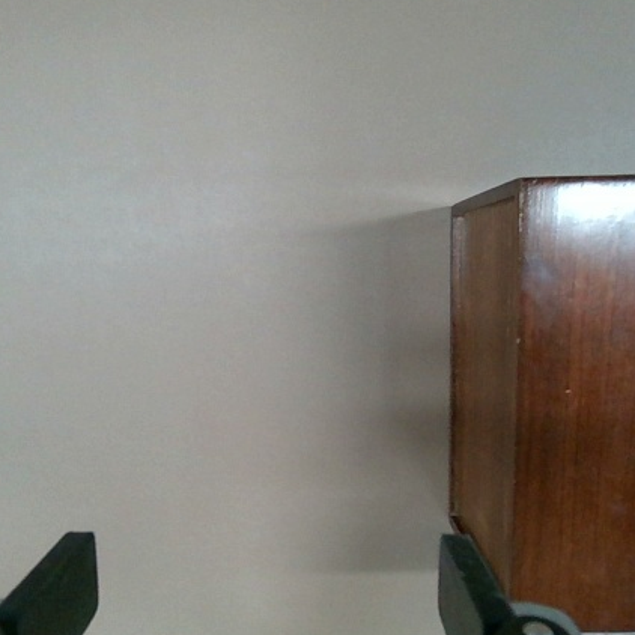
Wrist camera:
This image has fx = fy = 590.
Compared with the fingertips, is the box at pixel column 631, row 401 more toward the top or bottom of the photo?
top
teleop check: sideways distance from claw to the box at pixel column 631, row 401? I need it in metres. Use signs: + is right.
0.246
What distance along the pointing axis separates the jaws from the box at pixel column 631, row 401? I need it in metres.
0.255
